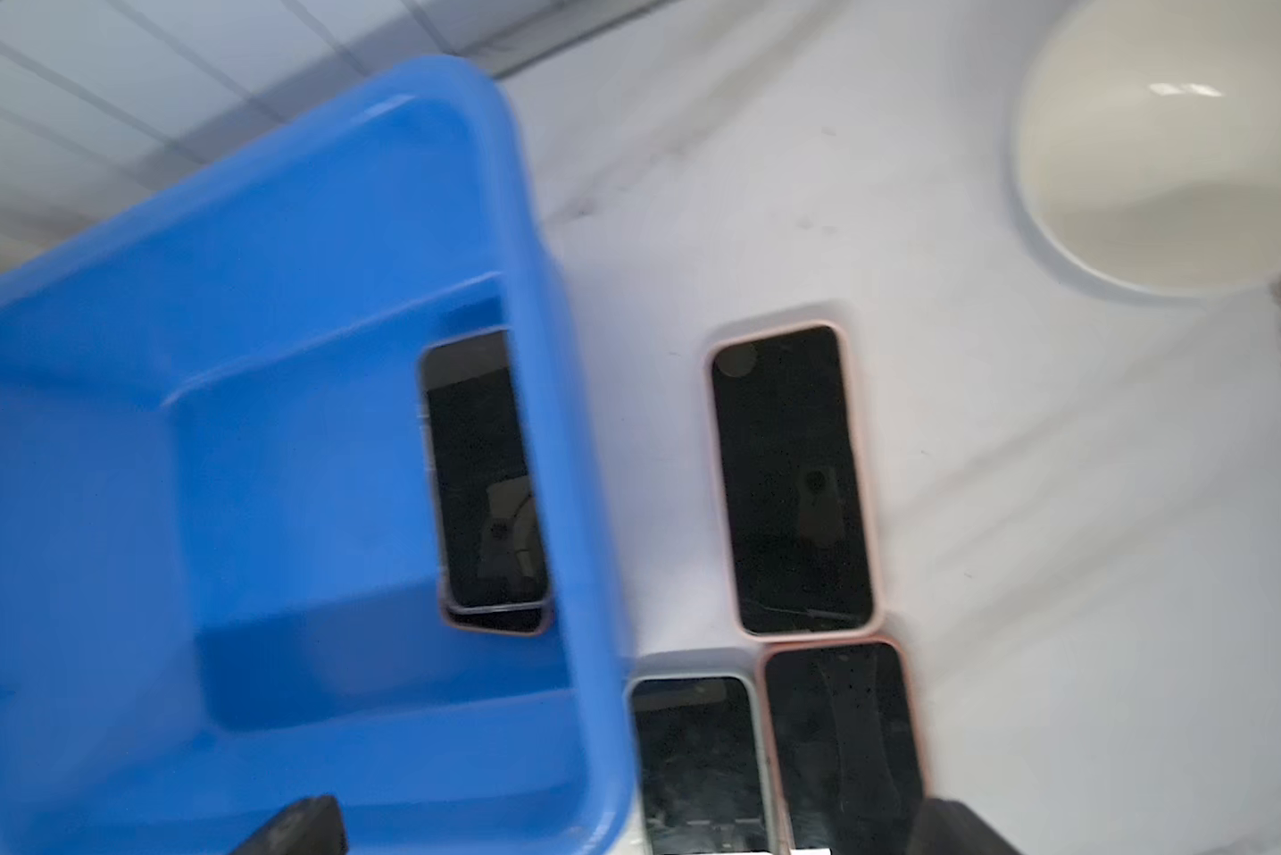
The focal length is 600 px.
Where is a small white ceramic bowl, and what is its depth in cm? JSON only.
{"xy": [1218, 123], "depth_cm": 26.6}
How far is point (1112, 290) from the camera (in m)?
0.277
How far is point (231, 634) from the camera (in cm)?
43.0
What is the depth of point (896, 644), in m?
0.297
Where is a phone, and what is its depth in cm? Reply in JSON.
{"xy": [777, 376], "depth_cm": 31.2}
